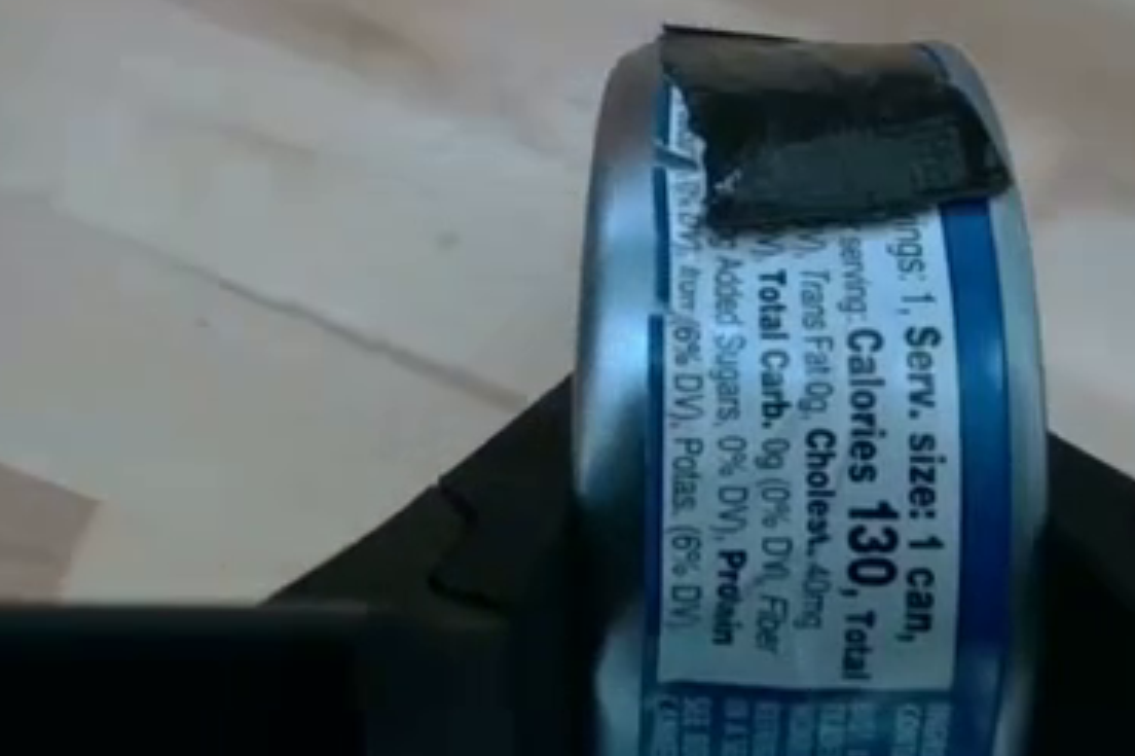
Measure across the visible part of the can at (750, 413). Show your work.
Real span ≈ 3.4 cm
Edges: (575, 413), (1044, 413)
Span in the image = 1044 - 575 = 469 px
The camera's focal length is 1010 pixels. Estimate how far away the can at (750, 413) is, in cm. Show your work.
Distance from the camera = focal length · real span / span in the image = 1010 · 3.4 / 469 = 7.3 cm
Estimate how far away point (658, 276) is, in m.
0.075
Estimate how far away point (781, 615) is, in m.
0.070
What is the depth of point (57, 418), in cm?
17.6
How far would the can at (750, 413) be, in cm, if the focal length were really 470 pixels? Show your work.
Distance from the camera = focal length · real span / span in the image = 470 · 3.4 / 469 = 3.4 cm
